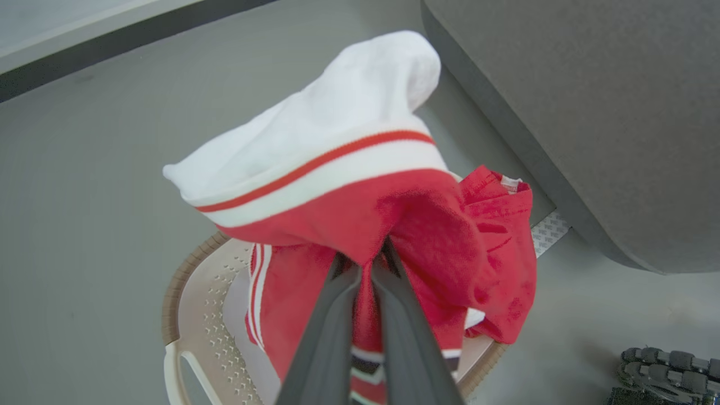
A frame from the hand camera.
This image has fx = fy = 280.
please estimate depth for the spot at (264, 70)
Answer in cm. 47.6 centimeters.
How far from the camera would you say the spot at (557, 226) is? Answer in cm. About 45.5 centimeters.
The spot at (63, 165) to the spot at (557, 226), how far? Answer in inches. About 30.8 inches.
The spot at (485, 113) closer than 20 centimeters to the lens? No.
